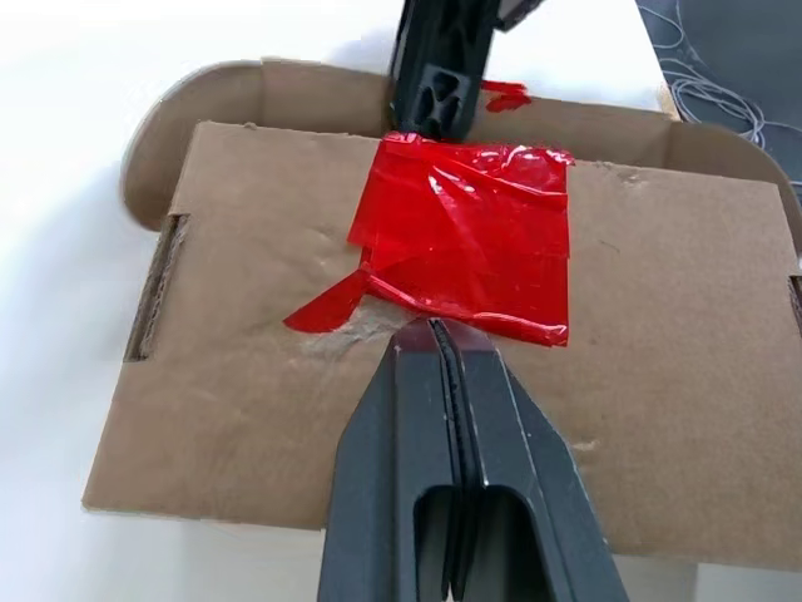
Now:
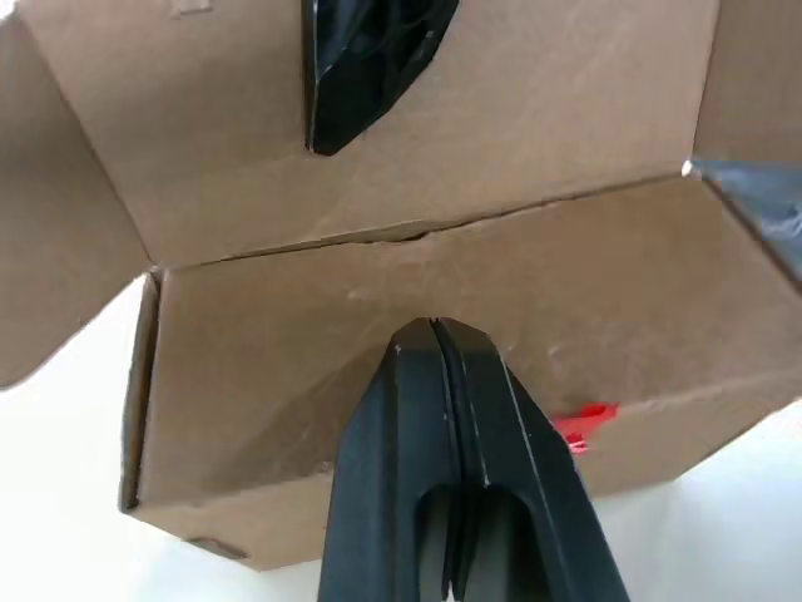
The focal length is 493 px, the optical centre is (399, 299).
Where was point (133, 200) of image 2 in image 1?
out of view
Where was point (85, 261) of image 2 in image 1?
out of view
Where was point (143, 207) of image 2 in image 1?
out of view
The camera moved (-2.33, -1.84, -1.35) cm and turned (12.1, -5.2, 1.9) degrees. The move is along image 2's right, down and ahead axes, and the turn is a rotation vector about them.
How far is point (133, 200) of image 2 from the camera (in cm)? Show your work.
Match in image 1: out of view, so can't triangulate
Depth by eye: about 10.7 cm
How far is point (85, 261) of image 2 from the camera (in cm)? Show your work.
Match in image 1: out of view, so can't triangulate
Depth by eye: about 10.0 cm
